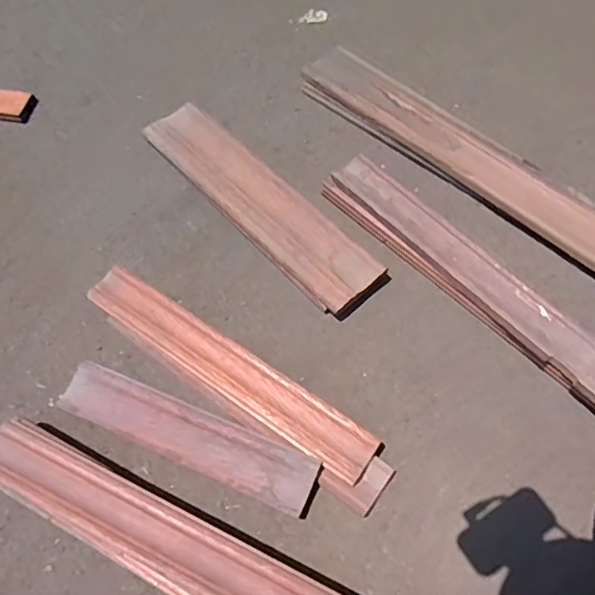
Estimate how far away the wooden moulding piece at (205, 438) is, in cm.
63.4
